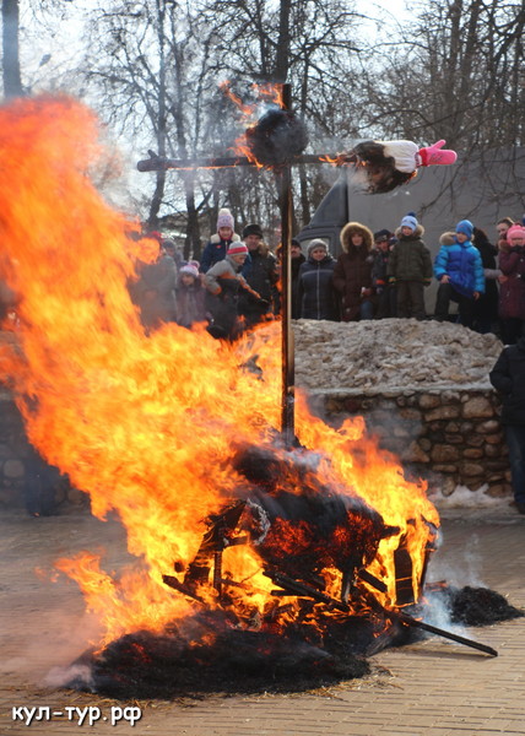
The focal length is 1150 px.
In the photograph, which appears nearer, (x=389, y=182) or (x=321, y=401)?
(x=389, y=182)

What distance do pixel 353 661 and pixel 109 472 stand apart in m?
1.77

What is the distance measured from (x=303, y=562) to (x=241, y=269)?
8489mm

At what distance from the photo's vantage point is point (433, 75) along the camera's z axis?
74.4 feet

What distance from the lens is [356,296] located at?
55.0 ft

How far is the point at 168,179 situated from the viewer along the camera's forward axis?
11328 millimetres

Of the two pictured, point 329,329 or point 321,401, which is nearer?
point 321,401

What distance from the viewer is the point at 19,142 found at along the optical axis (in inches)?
258

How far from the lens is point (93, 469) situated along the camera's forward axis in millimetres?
6715

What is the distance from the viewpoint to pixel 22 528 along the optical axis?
12.9m

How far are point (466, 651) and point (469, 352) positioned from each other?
889cm

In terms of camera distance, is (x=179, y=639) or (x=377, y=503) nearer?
(x=179, y=639)

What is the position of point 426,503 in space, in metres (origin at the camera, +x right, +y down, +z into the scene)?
(1.07, 0.89, 7.51)

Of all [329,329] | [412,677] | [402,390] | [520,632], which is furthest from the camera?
[329,329]

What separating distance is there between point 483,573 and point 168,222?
15601mm

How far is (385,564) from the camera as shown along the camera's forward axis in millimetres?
6891

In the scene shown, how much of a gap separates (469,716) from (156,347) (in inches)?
120

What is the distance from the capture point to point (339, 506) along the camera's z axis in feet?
21.4

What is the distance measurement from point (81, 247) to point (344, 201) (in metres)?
14.2

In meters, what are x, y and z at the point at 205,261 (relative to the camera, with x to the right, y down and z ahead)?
(-0.77, -1.42, 15.39)

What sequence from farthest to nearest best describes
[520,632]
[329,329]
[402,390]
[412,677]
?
[329,329]
[402,390]
[520,632]
[412,677]

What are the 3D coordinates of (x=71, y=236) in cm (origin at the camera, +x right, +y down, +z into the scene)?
(-115, -80, 693)

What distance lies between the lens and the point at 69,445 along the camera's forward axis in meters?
6.79
